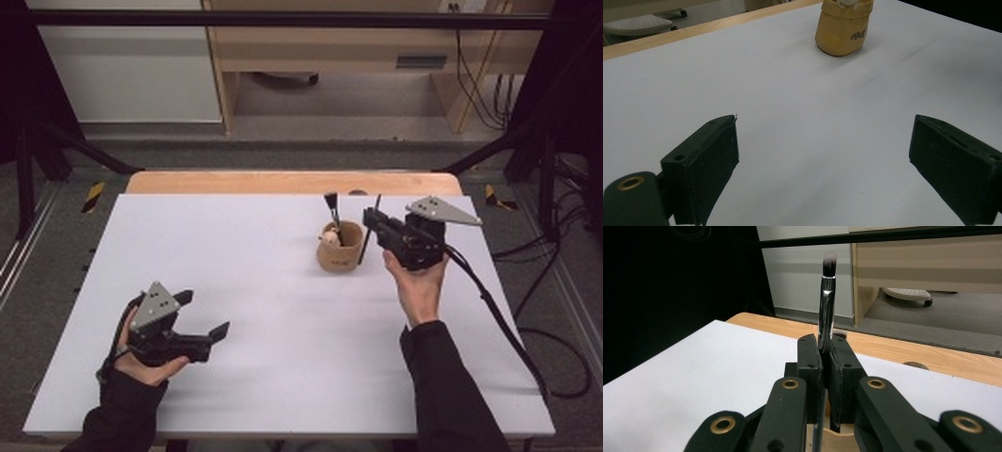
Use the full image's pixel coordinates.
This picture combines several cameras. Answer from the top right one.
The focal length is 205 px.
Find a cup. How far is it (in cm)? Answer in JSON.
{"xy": [843, 32], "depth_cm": 29.9}
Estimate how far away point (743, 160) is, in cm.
19.5
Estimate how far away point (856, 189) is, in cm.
17.9
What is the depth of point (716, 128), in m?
0.081
